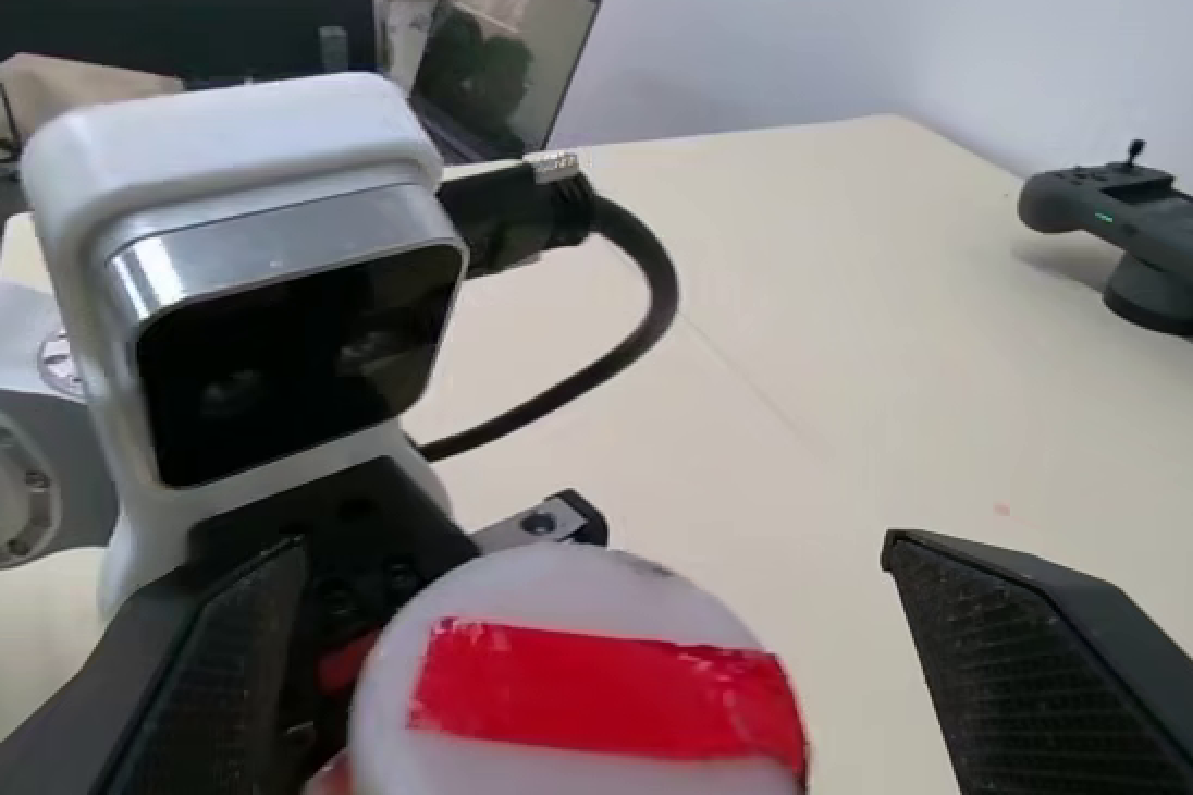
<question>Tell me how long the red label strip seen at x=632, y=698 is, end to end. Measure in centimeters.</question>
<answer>4 centimeters</answer>
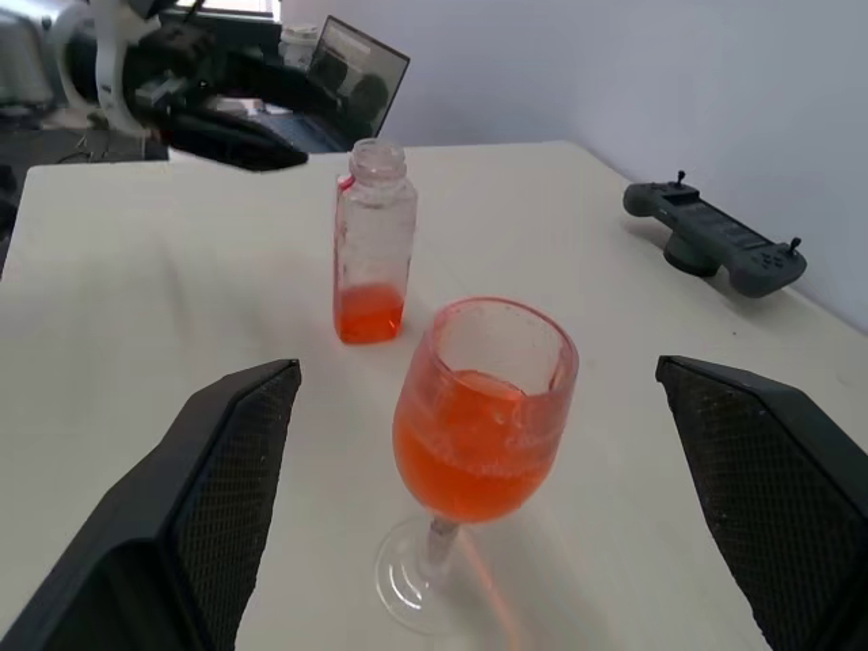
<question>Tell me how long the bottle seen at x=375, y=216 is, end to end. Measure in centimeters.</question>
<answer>16 centimeters</answer>
